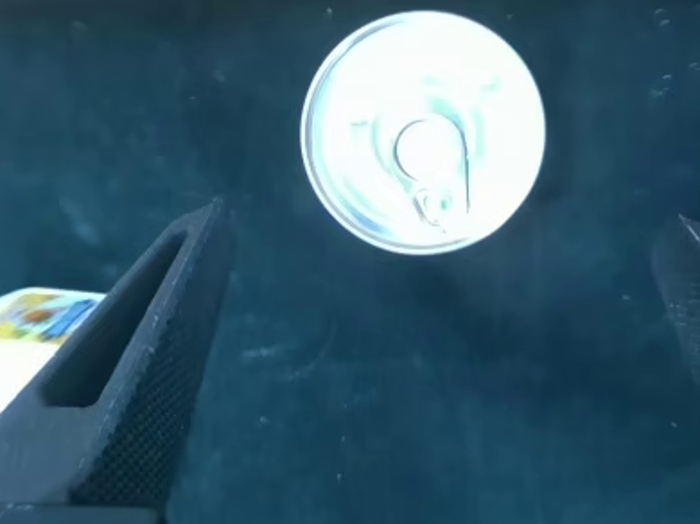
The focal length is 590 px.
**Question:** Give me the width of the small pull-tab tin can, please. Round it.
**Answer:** 7 centimeters

